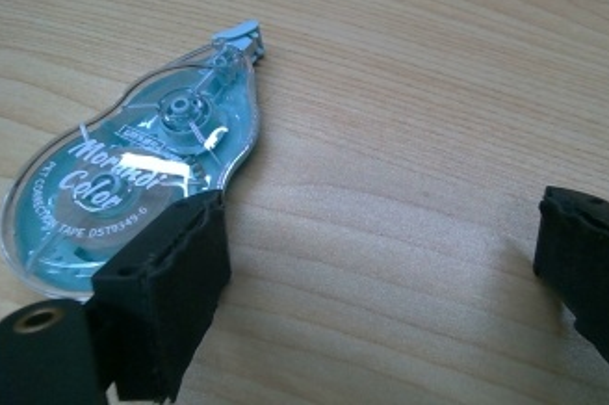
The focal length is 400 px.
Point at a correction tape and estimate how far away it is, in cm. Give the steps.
Location: (160, 151)
Endpoints: (12, 265), (253, 72)
Apparent size = sqrt((253 - 12)^2 + (265 - 72)^2) = 309 px
Real size: about 7.6 cm
Depth = focal length * real size / apparent size = 400 * 7.6 / 309 = 9.8 cm
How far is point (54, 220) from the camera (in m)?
0.097
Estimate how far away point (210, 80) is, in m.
0.108
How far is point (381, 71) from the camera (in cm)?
13.6
